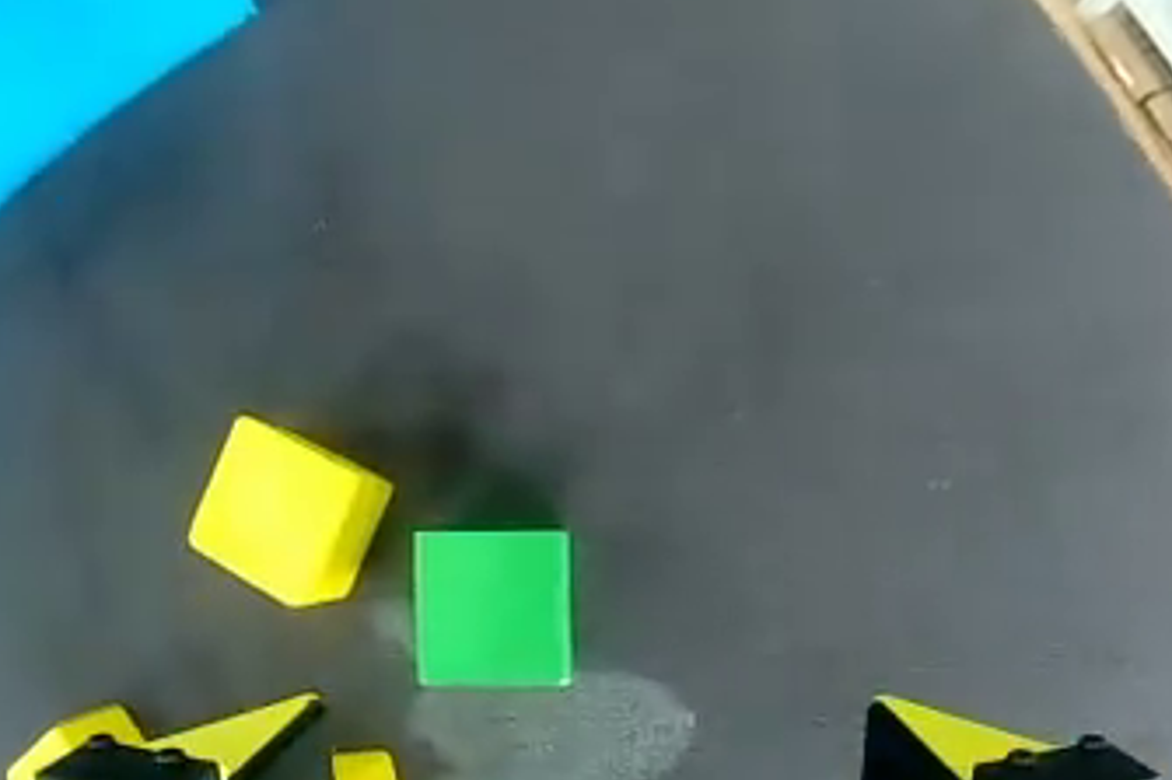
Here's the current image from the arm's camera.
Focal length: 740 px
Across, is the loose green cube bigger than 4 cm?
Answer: no
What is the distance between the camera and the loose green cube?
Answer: 13.3 cm
